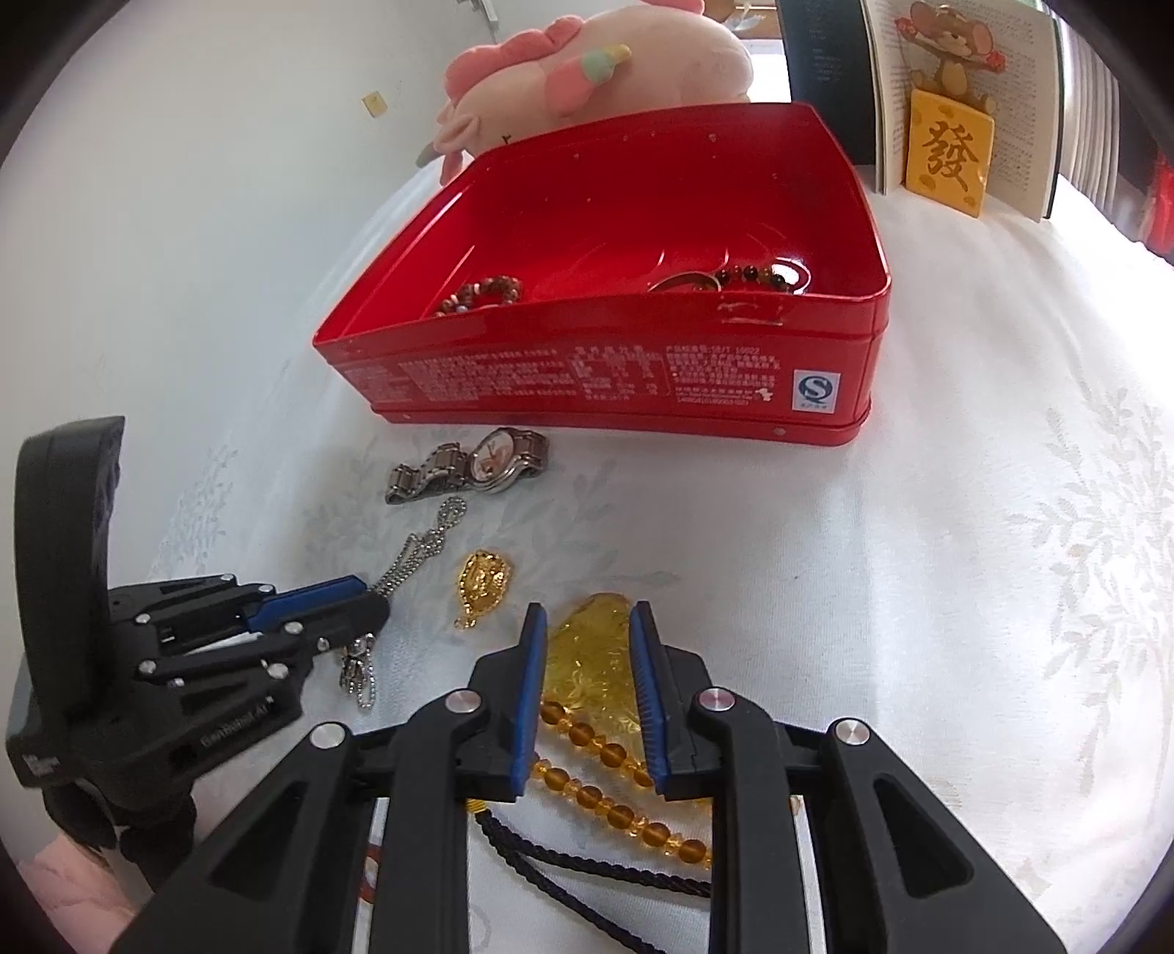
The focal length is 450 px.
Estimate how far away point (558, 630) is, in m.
0.151
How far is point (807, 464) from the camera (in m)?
0.149
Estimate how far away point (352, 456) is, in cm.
24.0
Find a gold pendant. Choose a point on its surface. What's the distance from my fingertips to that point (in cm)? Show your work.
Where the fingertips would meet: pixel (590, 623), depth ≈ 12.9 cm
Gold pendant: pixel (486, 571), depth ≈ 16.7 cm
Ahead = object depth - fingertip depth = 16.7 - 12.9 = 3.8 cm
Right of the fingertips ≈ -3.9 cm
Down from the fingertips ≈ -0.9 cm
Total distance = sqrt(ahead^2 + right^2 + down^2) = sqrt(3.8^2 + (-3.9)^2 + (-0.9)^2) = 5.5 cm
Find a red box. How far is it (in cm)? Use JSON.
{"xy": [593, 213], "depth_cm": 28.6}
